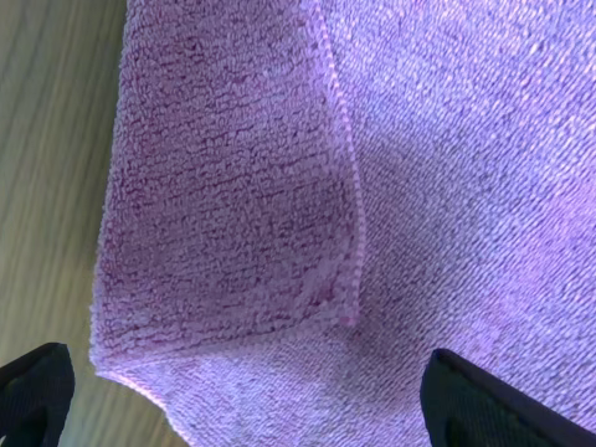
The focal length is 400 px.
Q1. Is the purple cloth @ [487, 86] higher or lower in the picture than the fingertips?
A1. higher

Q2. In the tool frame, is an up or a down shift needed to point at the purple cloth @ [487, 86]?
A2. up

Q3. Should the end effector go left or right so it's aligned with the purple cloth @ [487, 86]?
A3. right

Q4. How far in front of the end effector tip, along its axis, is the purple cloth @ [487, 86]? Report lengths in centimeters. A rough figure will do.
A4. 4 cm

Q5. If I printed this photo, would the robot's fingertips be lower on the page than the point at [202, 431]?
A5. no

